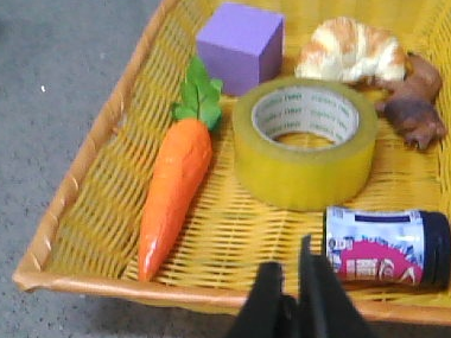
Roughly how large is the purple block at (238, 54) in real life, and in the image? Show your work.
Actual size ~ 8.1 cm
Edge pixels: (230, 94), (248, 6)
Apparent size = sqrt((248 - 230)**2 + (94 - 6)**2) = 90 px
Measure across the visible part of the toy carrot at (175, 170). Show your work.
Actual size ~ 3.7 cm
Edge pixels: (155, 164), (202, 180)
Apparent size = sqrt((202 - 155)**2 + (180 - 164)**2) = 50 px
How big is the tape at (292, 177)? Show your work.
Actual size ~ 10.1 cm
Edge pixels: (234, 144), (374, 144)
Apparent size = 374 - 234 = 140 px
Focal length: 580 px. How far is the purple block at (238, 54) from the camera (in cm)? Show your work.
Depth = focal length * actual size / apparent size = 580 * 8.1 / 90 = 52.2 cm
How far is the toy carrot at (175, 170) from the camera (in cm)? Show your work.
Depth = focal length * actual size / apparent size = 580 * 3.7 / 50 = 42.9 cm
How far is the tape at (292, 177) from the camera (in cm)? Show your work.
Depth = focal length * actual size / apparent size = 580 * 10.1 / 140 = 41.8 cm
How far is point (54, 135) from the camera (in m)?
0.518
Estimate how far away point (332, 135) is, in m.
0.488
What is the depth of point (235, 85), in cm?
52.2
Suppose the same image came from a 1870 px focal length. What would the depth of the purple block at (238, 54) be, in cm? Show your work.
Depth = focal length * actual size / apparent size = 1870 * 8.1 / 90 = 168.3 cm
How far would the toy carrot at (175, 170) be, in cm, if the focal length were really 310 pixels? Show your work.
Depth = focal length * actual size / apparent size = 310 * 3.7 / 50 = 22.9 cm
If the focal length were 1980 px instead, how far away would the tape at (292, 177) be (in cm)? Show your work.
Depth = focal length * actual size / apparent size = 1980 * 10.1 / 140 = 142.8 cm
